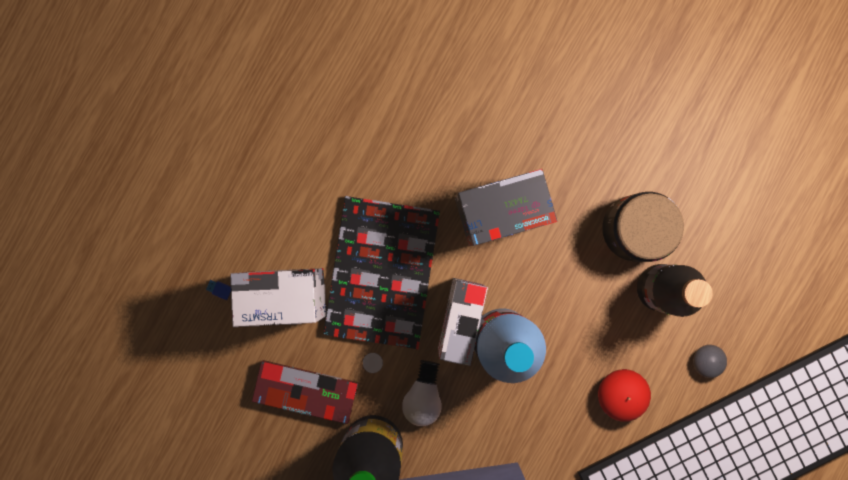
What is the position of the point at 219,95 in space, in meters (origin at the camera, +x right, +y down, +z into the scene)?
(-0.258, -0.183, 1.661)

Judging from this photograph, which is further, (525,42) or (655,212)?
(525,42)

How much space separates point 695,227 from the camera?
1.659 meters

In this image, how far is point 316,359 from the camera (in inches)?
65.26

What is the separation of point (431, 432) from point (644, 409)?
0.267m

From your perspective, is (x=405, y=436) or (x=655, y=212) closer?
(x=655, y=212)

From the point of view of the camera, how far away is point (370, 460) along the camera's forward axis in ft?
4.677

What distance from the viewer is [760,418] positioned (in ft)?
5.380

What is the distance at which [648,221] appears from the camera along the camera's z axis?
5.041ft

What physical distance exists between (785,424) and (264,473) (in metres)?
0.655

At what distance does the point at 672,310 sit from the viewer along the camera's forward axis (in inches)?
59.39

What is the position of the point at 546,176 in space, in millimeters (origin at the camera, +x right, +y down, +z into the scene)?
(155, -80, 1660)

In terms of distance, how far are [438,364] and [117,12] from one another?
60.1 cm

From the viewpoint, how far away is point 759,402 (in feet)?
5.381

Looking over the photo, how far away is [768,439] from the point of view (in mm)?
1640

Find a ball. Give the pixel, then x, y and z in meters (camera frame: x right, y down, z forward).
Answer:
[710,361], at (0.352, 0.149, 1.616)

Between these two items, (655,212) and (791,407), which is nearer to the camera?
(655,212)

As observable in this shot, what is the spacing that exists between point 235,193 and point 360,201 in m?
0.160

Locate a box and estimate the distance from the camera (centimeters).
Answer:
(278, 297), 149.9 centimeters
